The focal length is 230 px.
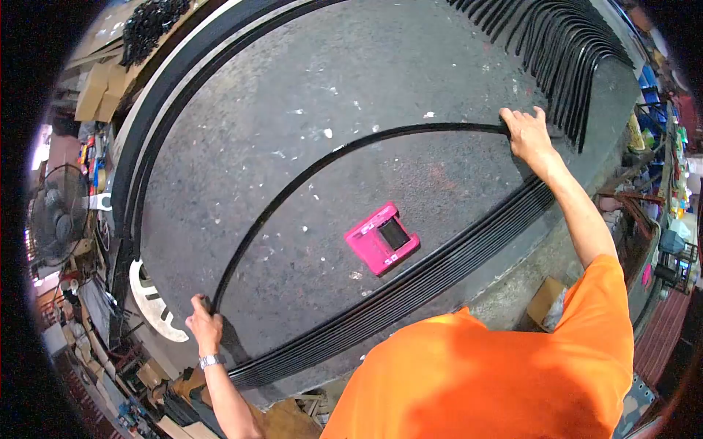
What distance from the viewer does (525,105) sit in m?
0.392

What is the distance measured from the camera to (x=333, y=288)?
45.3 cm

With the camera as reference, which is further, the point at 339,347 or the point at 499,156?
the point at 339,347

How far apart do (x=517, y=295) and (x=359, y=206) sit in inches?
61.90

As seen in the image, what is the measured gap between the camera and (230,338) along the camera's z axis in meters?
0.462

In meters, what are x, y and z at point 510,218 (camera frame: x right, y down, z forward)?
(0.300, -0.016, 0.423)

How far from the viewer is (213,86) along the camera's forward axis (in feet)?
1.303

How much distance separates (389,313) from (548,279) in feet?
5.434

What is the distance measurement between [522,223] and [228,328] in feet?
2.537

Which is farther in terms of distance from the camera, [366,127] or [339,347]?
[339,347]

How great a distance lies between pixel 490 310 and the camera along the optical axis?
141.8 centimetres

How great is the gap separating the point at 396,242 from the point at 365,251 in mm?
59

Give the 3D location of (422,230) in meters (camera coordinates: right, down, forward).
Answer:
(0.100, 0.008, 0.440)

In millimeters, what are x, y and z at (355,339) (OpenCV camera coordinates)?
(-37, 253, 460)

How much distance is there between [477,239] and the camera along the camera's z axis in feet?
1.417

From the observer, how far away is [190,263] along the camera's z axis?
17.67 inches

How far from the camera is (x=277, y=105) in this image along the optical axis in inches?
16.26

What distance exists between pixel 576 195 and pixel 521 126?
0.164 metres

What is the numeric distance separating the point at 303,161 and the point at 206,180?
263 millimetres

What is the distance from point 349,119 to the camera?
1.364ft
